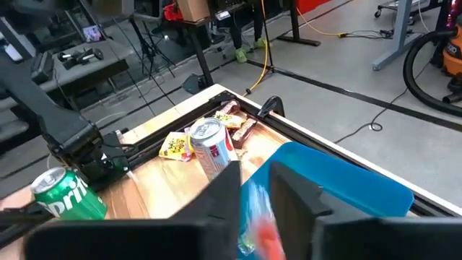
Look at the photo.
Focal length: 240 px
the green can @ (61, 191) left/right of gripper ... left
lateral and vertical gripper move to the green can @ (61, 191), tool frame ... left: 29 centimetres, then down: 17 centimetres
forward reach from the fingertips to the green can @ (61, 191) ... 22 centimetres
